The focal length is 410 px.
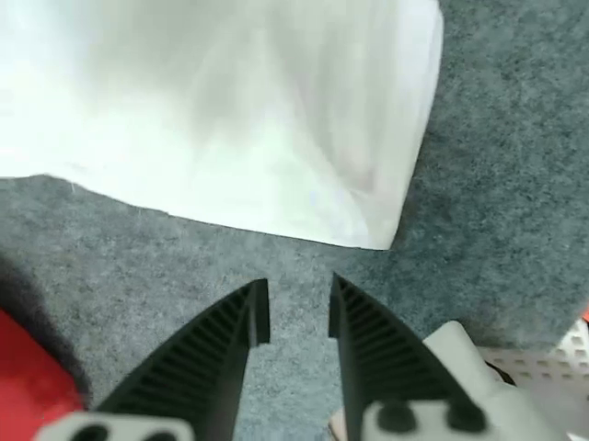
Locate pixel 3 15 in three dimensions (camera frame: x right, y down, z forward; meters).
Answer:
(-0.117, -0.083, 0.165)

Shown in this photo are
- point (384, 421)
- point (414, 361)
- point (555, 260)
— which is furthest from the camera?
point (555, 260)

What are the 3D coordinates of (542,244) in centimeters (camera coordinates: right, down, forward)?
(11.4, 1.1, 19.0)

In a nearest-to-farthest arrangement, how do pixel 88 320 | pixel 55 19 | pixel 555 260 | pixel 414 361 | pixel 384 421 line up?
1. pixel 384 421
2. pixel 414 361
3. pixel 55 19
4. pixel 555 260
5. pixel 88 320

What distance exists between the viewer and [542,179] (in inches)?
7.26

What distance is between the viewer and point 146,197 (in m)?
0.195

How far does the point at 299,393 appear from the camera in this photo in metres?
0.233

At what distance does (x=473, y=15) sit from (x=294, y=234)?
0.119 metres

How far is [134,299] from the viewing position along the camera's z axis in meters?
0.216

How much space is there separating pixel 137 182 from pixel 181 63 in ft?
0.188

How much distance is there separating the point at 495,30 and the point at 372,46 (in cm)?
4.9

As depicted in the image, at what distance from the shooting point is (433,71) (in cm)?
17.3

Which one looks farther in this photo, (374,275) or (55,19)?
(374,275)

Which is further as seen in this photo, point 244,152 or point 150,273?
point 150,273

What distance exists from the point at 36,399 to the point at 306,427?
5.56 inches

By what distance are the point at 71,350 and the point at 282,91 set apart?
0.590ft

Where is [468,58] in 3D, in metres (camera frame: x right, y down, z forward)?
(0.072, -0.067, 0.170)

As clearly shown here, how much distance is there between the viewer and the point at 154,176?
19.1 cm

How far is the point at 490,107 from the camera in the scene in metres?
0.177

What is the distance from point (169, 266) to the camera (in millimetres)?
209

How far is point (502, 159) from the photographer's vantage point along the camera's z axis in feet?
0.602
